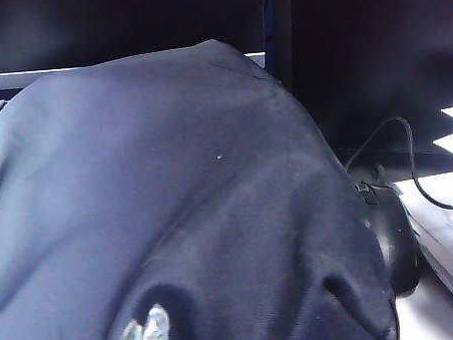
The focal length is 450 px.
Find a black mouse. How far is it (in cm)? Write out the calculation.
Location: (389, 223)
Opposite edges: (374, 185), (414, 288)
Size in pixels = √((414 − 374)² + (288 − 185)²) = 110 px
True size ≈ 8.4 cm
Distance = focal length × true size / size in pixels = 450 × 8.4 / 110 = 34.4 cm
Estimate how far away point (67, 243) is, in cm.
21.9
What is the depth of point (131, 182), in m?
0.24
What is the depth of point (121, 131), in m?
0.27
